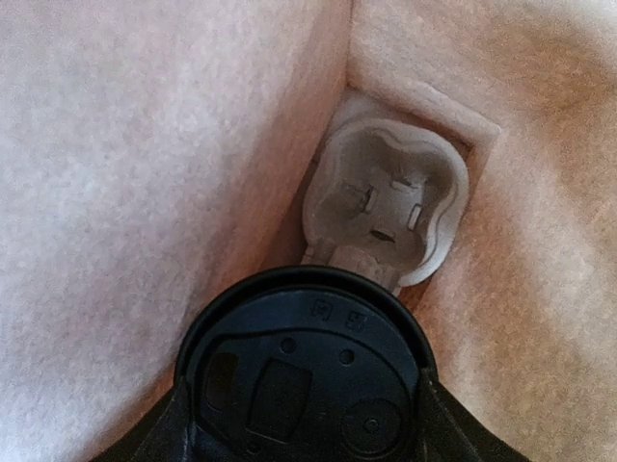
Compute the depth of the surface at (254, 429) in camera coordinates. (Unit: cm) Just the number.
7.7
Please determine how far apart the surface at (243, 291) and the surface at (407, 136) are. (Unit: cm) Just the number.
14.5
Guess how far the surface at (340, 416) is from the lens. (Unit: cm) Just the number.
7.7
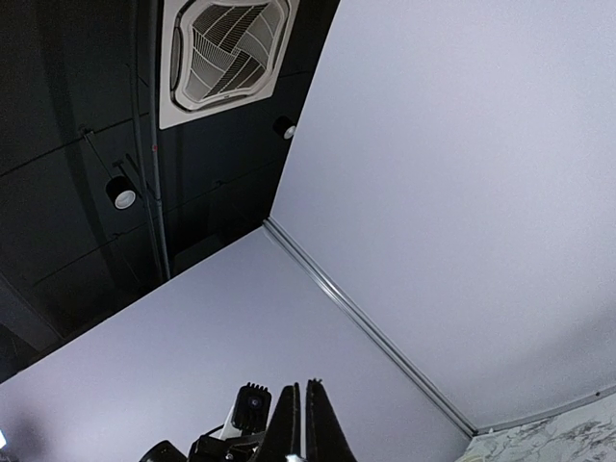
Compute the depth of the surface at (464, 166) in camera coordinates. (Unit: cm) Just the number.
54.5
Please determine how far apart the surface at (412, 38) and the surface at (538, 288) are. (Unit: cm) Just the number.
51.9
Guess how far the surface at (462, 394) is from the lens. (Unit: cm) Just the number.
77.4
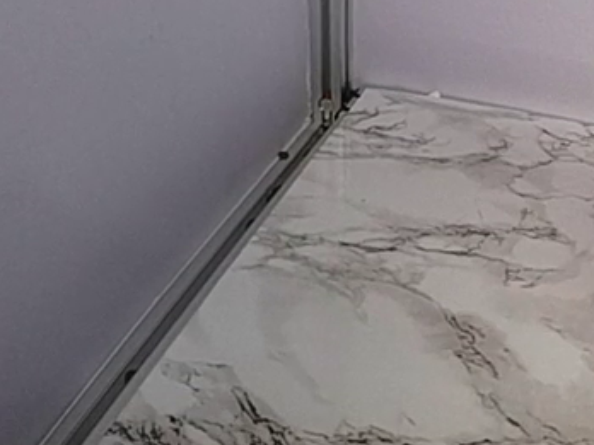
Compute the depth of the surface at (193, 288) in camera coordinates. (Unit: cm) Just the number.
30.3
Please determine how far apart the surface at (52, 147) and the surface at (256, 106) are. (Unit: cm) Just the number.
20.0
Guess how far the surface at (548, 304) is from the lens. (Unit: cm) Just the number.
26.5
